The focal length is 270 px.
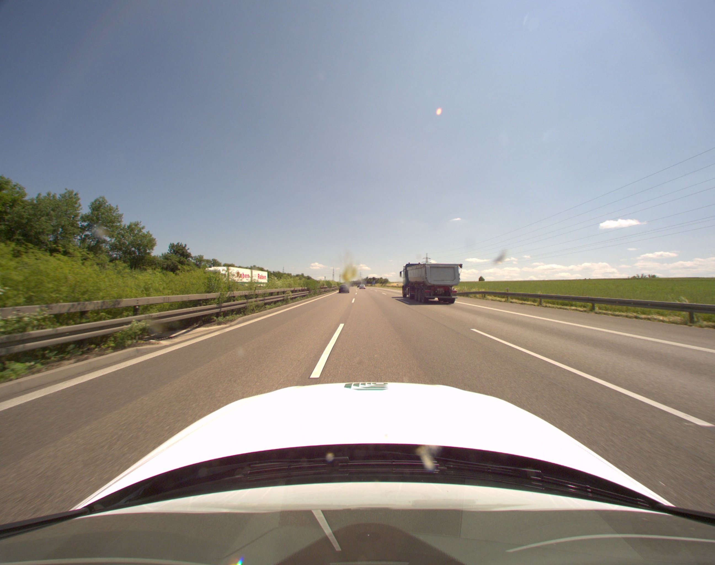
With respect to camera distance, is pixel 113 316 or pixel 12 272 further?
pixel 113 316

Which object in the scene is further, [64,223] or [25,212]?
[64,223]

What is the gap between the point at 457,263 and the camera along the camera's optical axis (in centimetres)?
1903

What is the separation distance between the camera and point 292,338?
296 inches

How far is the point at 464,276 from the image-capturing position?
18825mm

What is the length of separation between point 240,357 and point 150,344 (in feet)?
10.0

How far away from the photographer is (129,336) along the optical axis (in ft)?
21.6

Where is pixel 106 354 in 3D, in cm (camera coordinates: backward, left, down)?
(-539, 516, 146)

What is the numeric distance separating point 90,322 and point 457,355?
789cm

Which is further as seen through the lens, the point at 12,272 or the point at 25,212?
the point at 25,212

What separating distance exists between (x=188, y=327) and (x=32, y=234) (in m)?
32.6

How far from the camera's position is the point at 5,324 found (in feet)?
13.7

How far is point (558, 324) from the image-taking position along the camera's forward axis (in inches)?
368

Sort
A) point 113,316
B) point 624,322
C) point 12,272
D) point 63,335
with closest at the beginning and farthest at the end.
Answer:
point 12,272 → point 63,335 → point 113,316 → point 624,322

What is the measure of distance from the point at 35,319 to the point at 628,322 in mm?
16184

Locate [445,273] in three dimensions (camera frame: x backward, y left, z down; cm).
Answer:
(-1885, -588, -50)

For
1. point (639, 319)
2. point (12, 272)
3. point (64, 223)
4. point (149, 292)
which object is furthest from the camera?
point (64, 223)

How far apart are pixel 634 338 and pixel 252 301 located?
44.9ft

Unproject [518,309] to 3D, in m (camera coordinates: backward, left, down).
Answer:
(-14.65, -8.54, 1.55)

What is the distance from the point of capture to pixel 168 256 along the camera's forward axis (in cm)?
4470

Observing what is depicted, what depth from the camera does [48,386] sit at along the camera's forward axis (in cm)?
407

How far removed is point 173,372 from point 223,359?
889 millimetres

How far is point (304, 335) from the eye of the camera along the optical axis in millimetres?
8012
